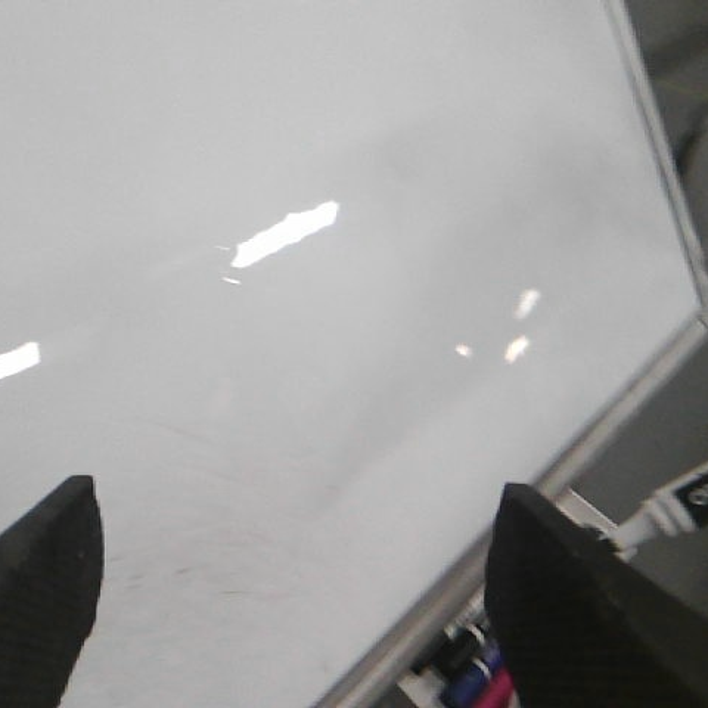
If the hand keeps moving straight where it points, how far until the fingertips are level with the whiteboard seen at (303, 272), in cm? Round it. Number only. 20
